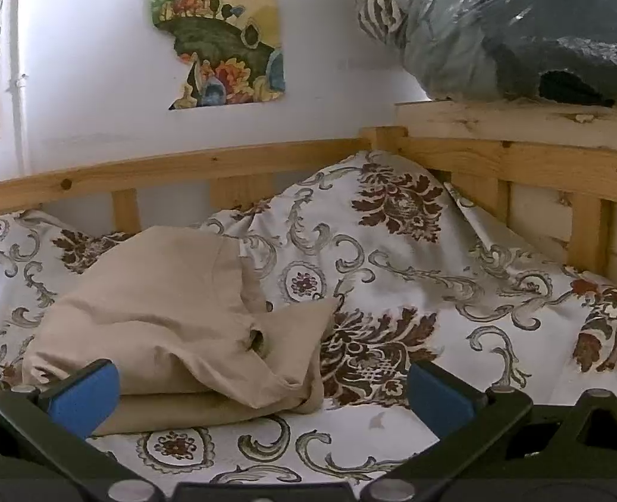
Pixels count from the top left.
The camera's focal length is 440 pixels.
The depth of the surface at 343,305 is 52.3cm.
The depth of the surface at 319,131 is 91.2cm.
The depth of the surface at 509,433 is 7.2cm.
The depth of the surface at 10,134 is 72.0cm.
The depth of the surface at 228,266 is 52.8cm.
The depth of the surface at 403,209 is 65.5cm.
The depth at the surface at 225,110 is 84.8cm.
